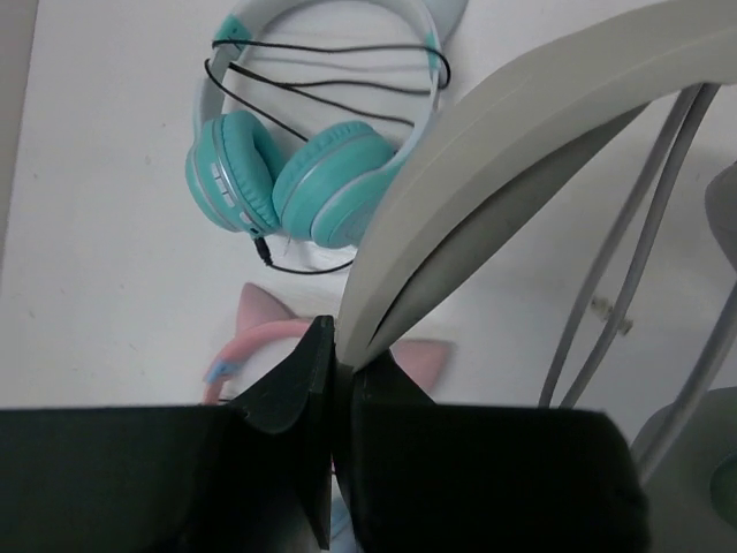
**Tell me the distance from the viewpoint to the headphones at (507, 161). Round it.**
Looks like 8 cm.

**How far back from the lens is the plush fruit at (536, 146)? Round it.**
The camera can't see the plush fruit from here.

